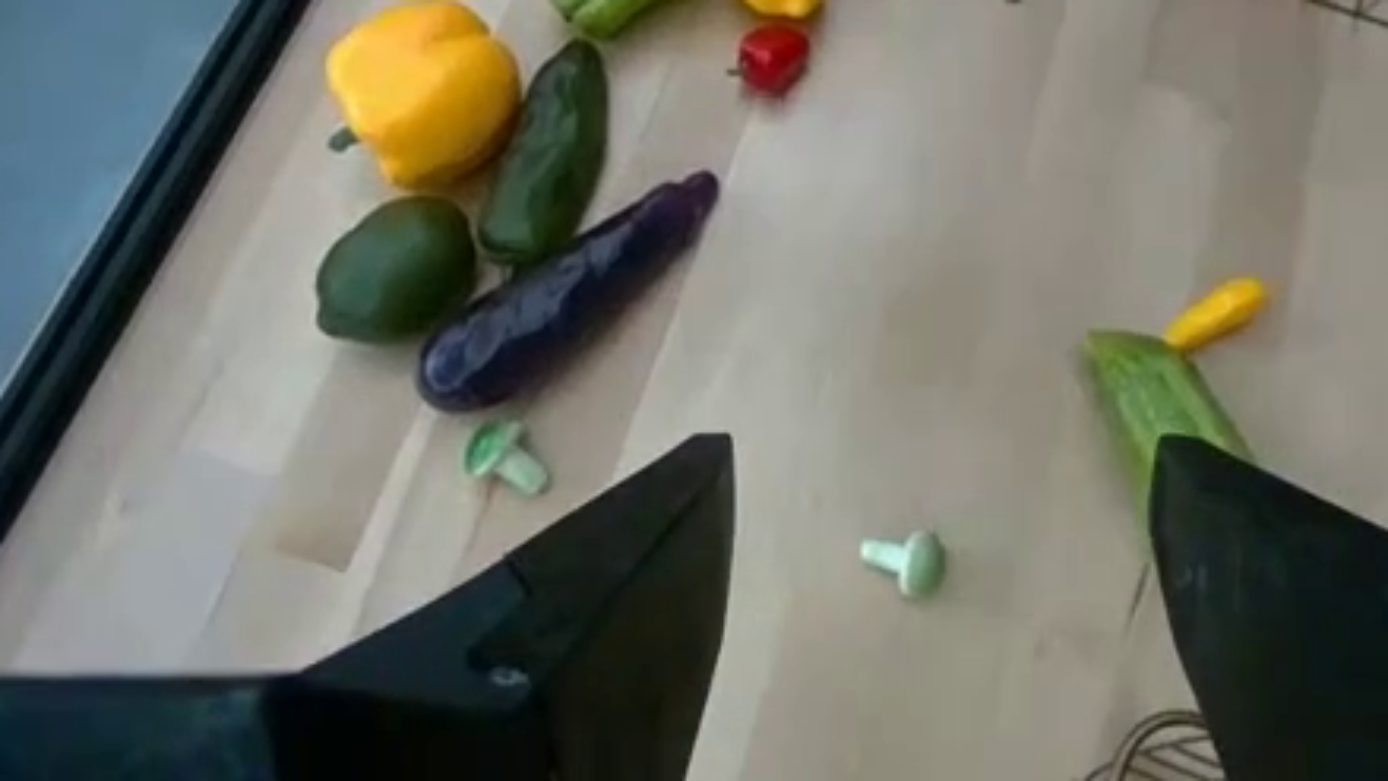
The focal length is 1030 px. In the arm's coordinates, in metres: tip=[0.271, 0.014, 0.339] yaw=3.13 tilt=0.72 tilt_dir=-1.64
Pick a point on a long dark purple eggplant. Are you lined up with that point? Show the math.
Long dark purple eggplant: pixel (526, 327)
Spot straight below the gripper: (832, 650)
Gap right in the image ≈ -0.134 m
Gap up in the image ≈ 0.131 m
Image right, in the arm's axes = (cos(yaw), sin(yaw)) = (cos(3.13), sin(3.13)) = (-1.000, 0.012)
Image up, in the arm's axes = (-sin(yaw), cos(yaw)) = (-0.012, -1.000)
Move = gap right × image right + gap up × image up = -0.134 × (-1.000, 0.012) + 0.131 × (-0.012, -1.000) = (0.132, -0.133) m
New position = tip + move = (0.271, 0.014) + (0.132, -0.133) = (0.403, -0.119) m
Length of the move = √(0.132² + (-0.133)²) = 0.187 m
Lined up (within 0.02 m)? 0.187 ≥ 0.02, so no
